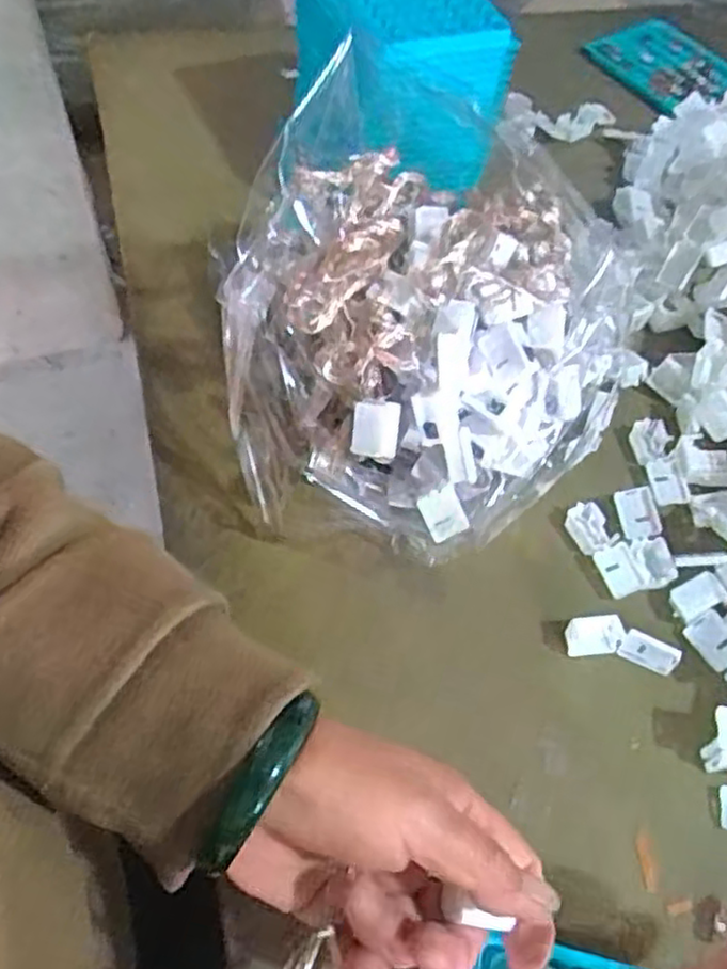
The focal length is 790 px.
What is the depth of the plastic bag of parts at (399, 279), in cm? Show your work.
Edges: (345, 40), (345, 527)
Real span ≈ 23.7 cm
Span in pixels = 527 - 40 = 487 px
Distance = focal length * real span / span in pixels = 790 * 23.7 / 487 = 38.4 cm
